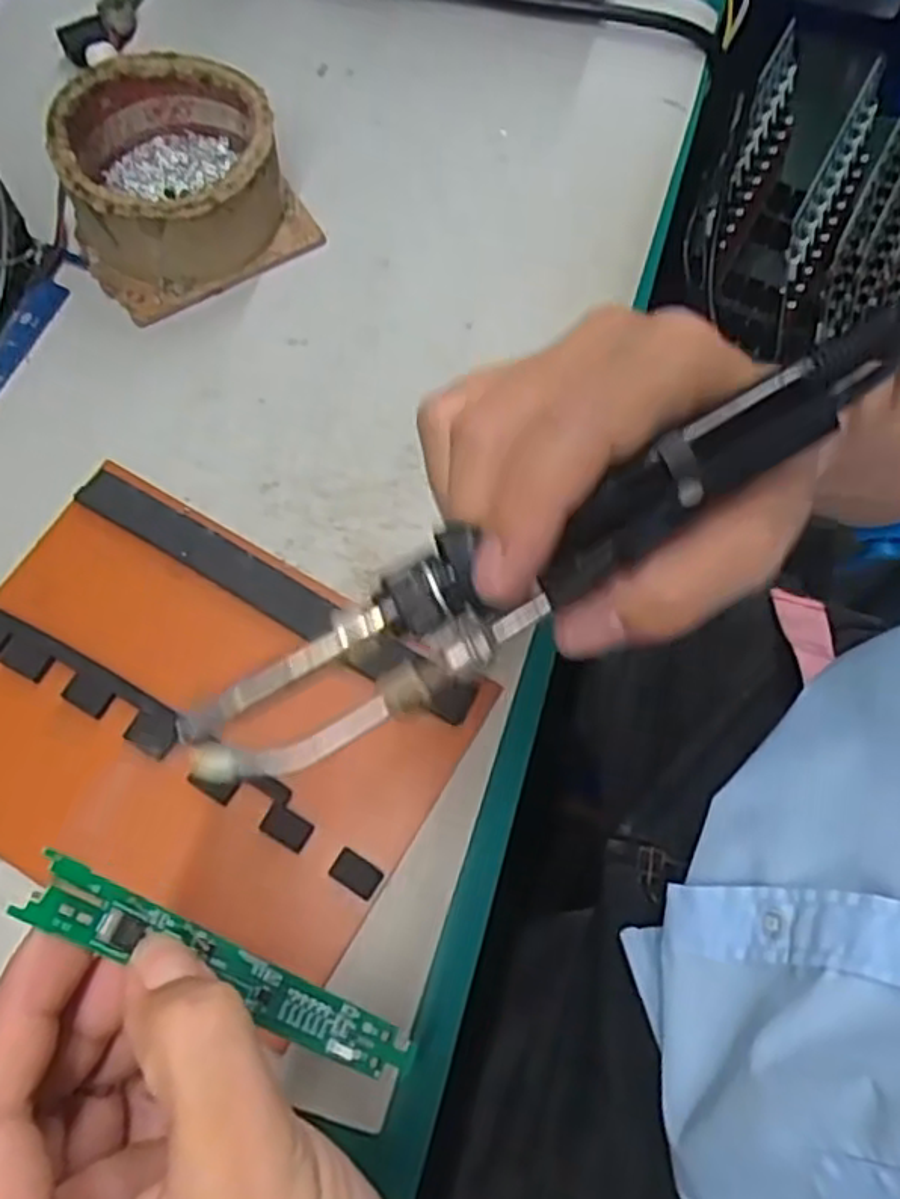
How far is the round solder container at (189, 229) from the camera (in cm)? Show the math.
Edge pixels: (109, 55), (209, 298)
Actual size ≈ 10.5 cm
Apparent size = √((209 - 109)² + (298 - 55)²) = 263 px
Focal length ≈ 910 px
Depth = focal length × actual size / apparent size = 910 × 10.5 / 263 = 36.3 cm
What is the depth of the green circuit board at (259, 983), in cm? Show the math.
Edge pixels: (43, 888), (413, 1053)
Actual size ≈ 9.7 cm
Apparent size = √((413 - 43)² + (1053 - 888)²) = 405 px
Depth = focal length × actual size / apparent size = 910 × 9.7 / 405 = 21.8 cm
